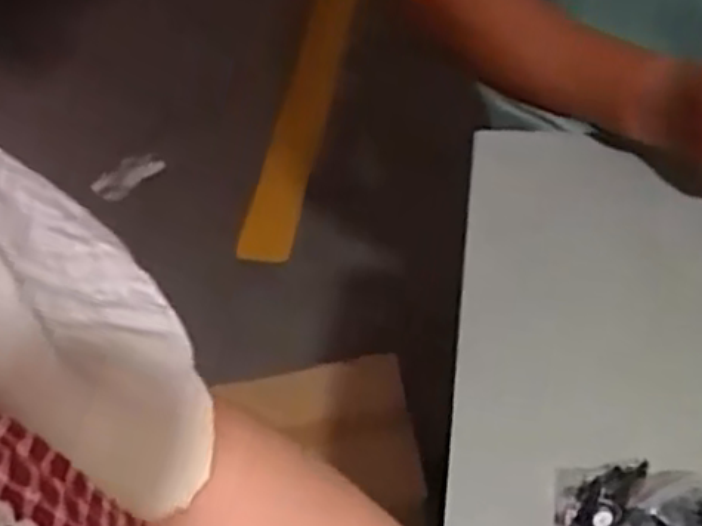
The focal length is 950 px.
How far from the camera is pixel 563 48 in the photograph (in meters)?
0.727

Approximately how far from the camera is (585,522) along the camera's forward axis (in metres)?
0.485

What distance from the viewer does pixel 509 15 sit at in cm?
75.5

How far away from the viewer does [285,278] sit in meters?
1.774

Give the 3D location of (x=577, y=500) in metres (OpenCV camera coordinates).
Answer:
(0.121, 0.128, 0.497)

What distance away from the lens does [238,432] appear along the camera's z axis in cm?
36.6

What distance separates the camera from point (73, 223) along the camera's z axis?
329mm

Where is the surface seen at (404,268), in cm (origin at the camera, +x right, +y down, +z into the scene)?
(9.5, 0.9, 164.8)

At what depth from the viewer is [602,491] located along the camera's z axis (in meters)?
0.489

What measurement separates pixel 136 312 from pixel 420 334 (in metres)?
1.305

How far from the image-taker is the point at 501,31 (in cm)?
79.1

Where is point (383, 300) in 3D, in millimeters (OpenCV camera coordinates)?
(60, 65, 1664)

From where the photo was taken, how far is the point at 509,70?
2.742 feet
